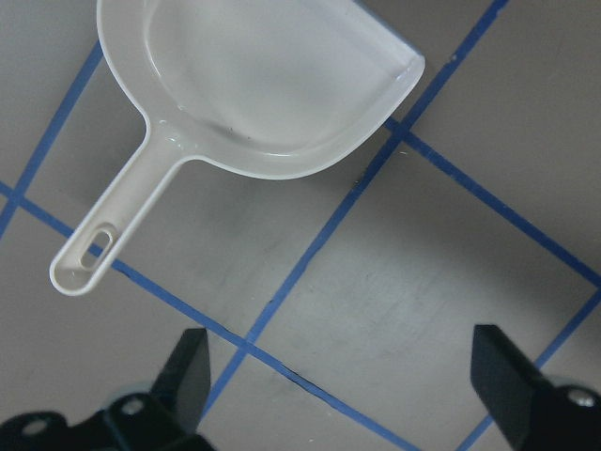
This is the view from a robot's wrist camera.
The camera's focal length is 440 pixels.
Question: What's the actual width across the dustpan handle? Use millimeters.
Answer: 30

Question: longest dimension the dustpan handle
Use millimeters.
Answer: 127

